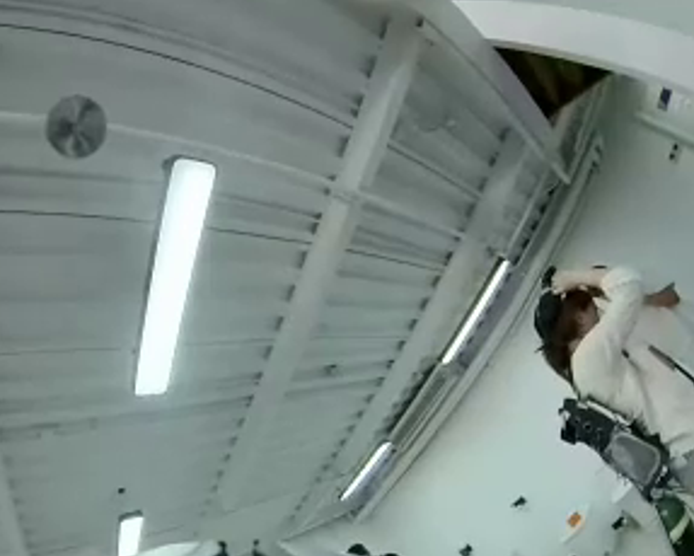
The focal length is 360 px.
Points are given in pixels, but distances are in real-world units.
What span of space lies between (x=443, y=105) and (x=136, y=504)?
13.678 feet

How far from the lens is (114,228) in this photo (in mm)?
1549

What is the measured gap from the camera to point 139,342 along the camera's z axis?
5.095 ft

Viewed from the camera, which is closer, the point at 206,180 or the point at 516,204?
the point at 206,180

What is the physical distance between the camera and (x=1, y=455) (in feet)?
4.44

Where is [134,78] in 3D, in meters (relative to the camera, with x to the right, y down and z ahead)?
(-0.839, -0.916, 1.365)

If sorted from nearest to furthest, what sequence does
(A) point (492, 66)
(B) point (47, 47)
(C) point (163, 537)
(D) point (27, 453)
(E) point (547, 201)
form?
(B) point (47, 47), (D) point (27, 453), (A) point (492, 66), (C) point (163, 537), (E) point (547, 201)

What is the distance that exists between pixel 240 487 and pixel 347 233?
2757 millimetres

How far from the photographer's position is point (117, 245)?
1588 mm

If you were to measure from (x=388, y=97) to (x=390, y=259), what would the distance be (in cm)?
133.5

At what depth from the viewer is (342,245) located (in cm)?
250.0

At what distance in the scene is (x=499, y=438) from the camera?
4761mm

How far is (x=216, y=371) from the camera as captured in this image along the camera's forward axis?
2.44 meters

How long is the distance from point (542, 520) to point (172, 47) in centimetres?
610.9

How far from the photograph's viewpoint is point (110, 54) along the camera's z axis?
1.25m

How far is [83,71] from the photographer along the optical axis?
120.4cm

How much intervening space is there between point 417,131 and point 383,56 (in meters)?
0.64

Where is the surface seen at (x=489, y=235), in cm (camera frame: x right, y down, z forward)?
(140.7, -43.8, 377.4)

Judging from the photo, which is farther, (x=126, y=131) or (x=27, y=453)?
(x=27, y=453)

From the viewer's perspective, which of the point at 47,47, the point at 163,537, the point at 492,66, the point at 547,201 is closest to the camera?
the point at 47,47

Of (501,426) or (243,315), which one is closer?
(243,315)

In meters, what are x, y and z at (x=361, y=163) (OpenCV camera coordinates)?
(0.100, -0.689, 2.286)

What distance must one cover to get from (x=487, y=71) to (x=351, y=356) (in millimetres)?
2538
